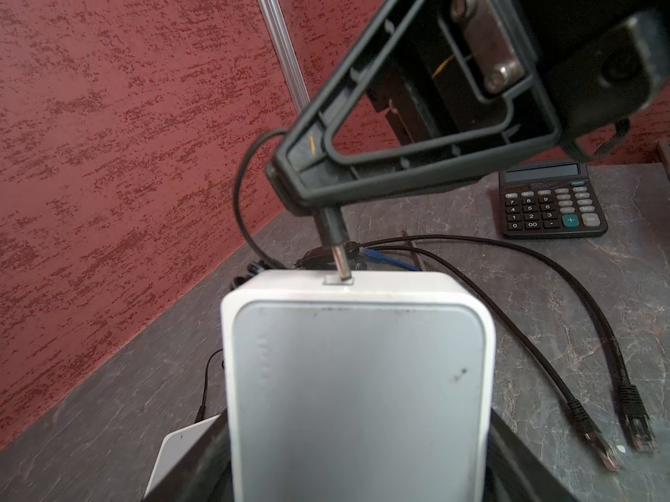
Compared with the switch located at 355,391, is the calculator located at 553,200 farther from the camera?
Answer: yes
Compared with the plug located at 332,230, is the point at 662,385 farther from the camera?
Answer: yes
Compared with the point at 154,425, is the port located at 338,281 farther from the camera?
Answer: no
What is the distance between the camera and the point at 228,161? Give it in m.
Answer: 0.641 meters
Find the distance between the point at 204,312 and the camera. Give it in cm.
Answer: 50.0 centimeters
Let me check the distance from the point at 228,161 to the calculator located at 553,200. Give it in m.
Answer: 0.615 meters
